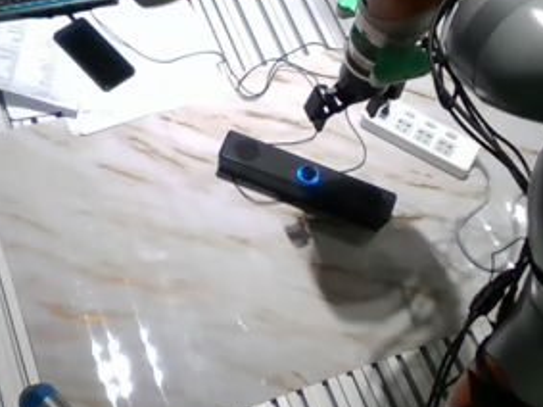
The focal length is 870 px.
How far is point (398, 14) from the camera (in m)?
1.04
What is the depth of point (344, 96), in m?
1.25
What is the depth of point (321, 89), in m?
1.24
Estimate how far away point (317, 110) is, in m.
1.25
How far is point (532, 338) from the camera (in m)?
0.89
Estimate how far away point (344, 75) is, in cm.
121.9
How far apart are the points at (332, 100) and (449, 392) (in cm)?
47.3
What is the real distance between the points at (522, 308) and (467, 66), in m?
0.26
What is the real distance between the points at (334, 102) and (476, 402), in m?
0.50
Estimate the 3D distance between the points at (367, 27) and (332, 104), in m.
0.19
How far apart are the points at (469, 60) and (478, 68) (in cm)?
1.7
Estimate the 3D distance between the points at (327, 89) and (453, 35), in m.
0.35
